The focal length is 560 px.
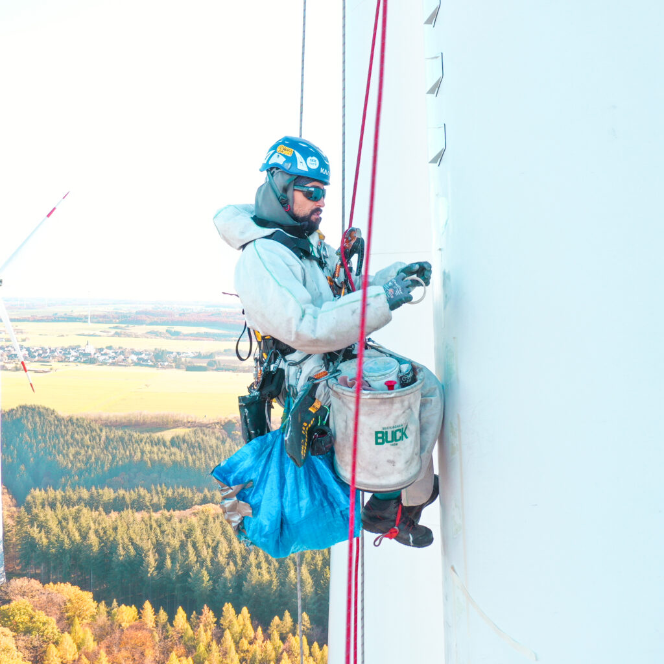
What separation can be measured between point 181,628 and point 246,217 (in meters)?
37.6

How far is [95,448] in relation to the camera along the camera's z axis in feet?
131

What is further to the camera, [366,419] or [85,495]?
[85,495]

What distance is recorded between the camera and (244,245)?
83.8 inches

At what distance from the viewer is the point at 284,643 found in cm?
3306

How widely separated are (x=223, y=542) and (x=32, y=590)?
12.0 metres

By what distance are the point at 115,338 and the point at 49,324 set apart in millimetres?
6072

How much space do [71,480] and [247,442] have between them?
41.5 meters

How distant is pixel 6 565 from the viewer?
35.9 meters

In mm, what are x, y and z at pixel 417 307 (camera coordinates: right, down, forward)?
(741, -211, 4852)

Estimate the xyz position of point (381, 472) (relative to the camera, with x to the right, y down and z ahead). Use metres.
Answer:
(0.15, 0.43, 1.71)

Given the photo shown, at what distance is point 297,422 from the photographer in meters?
1.78

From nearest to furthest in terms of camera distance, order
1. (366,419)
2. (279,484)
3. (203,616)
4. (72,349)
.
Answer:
(366,419) → (279,484) → (203,616) → (72,349)

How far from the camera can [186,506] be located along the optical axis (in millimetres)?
36750

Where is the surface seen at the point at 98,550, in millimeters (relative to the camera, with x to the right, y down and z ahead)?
(-14854, 13906, 35469)

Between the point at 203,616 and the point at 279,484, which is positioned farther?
the point at 203,616

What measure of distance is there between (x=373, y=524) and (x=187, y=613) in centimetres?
3754

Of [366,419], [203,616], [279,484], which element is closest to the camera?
[366,419]

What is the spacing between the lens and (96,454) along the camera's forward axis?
39.6 m

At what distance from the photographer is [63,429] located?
133 feet

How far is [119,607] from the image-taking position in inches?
1361

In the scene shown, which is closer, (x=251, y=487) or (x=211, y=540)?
(x=251, y=487)

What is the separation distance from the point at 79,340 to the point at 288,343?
4537 cm
